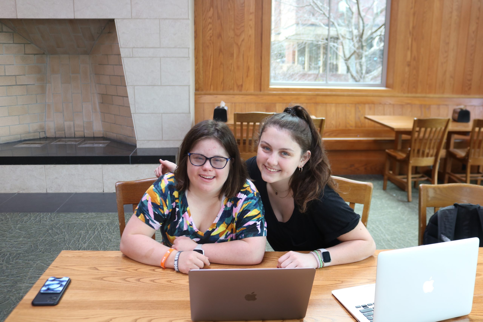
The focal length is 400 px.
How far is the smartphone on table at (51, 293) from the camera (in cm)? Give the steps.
Edges: (32, 304), (70, 279)
Actual span ~ 13.1 cm
Span in pixels = sqrt((70 - 32)**2 + (304 - 279)**2) = 45 px
Distance from the camera = focal length * actual span / span in pixels = 400 * 13.1 / 45 = 116.4 cm
